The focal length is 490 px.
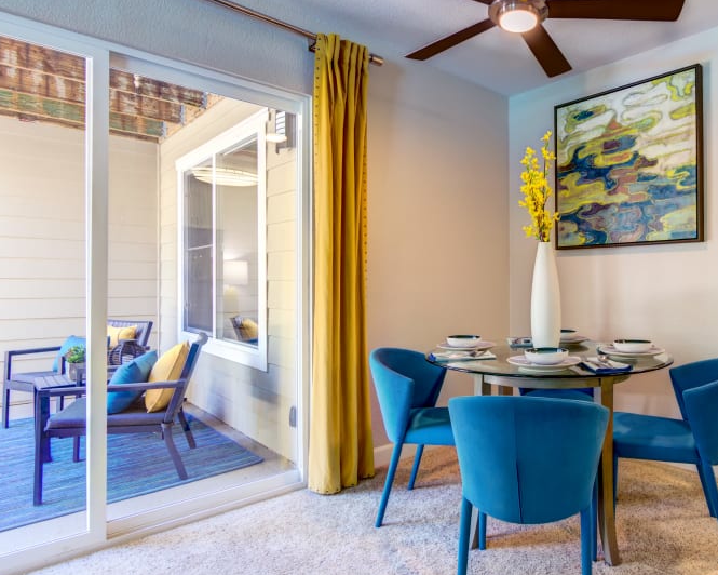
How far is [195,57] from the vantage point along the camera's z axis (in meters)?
2.38

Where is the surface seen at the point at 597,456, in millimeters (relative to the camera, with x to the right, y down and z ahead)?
(731, 517, 1433)

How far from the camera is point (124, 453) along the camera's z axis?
9.41 feet

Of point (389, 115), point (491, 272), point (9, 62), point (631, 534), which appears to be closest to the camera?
point (631, 534)

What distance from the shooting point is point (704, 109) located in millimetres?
2754

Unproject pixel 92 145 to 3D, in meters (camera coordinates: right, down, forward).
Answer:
(-1.11, -0.59, 2.18)

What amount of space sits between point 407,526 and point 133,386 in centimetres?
153

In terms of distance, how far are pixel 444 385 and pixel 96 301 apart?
216 centimetres

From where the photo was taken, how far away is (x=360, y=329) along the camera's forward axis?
2734 mm

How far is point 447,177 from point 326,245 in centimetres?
122

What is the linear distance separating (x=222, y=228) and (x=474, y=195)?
71.7 inches

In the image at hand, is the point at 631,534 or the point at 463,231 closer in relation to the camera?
the point at 631,534

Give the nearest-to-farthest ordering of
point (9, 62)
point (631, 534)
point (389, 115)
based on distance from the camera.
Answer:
point (631, 534), point (9, 62), point (389, 115)

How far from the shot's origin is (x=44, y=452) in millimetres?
2759

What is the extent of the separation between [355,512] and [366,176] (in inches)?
70.4

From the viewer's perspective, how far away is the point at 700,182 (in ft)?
9.00

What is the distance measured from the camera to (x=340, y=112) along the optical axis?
8.75 feet

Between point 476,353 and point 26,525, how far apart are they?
217 cm

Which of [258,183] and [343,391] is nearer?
[343,391]

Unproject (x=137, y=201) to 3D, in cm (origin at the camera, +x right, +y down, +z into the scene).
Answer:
(-141, -54, 332)

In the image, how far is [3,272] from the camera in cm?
347

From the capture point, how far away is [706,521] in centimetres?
210

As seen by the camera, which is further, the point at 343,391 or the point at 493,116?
the point at 493,116
